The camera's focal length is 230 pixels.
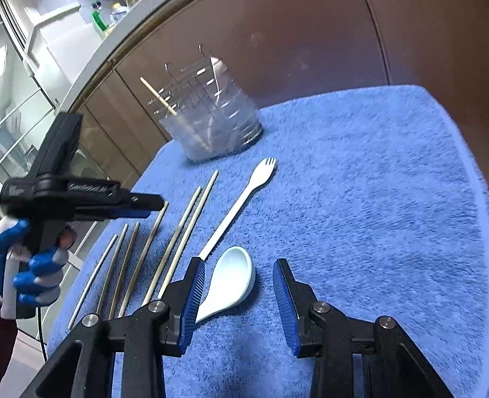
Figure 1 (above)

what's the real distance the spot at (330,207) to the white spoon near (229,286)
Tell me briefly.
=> About 11 centimetres, straight-line.
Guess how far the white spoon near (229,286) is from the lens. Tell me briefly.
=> It's about 17 centimetres away.
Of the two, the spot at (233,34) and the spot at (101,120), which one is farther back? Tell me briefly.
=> The spot at (101,120) is the more distant one.
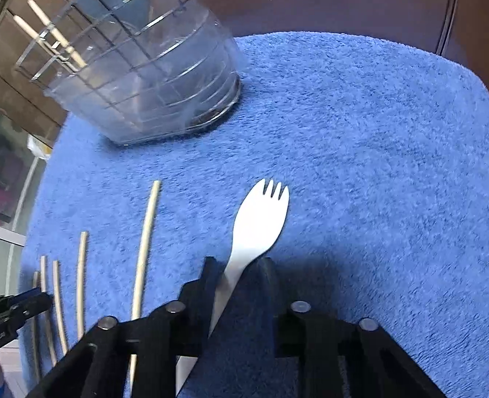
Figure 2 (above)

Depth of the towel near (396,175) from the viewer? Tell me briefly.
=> That's 12 centimetres.
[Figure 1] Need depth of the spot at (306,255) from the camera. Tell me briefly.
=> I'd say 17 centimetres.
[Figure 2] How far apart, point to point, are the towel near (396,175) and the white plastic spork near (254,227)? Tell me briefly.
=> Estimated: 10 centimetres.
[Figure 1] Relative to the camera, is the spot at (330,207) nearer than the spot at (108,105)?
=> Yes.
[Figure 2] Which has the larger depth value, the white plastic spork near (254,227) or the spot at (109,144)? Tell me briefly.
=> The more distant is the spot at (109,144).
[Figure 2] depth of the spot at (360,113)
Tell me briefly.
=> Estimated at 14 centimetres.
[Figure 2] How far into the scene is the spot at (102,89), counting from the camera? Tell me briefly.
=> 12 centimetres or so.
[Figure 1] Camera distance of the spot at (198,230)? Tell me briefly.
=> About 26 centimetres from the camera.
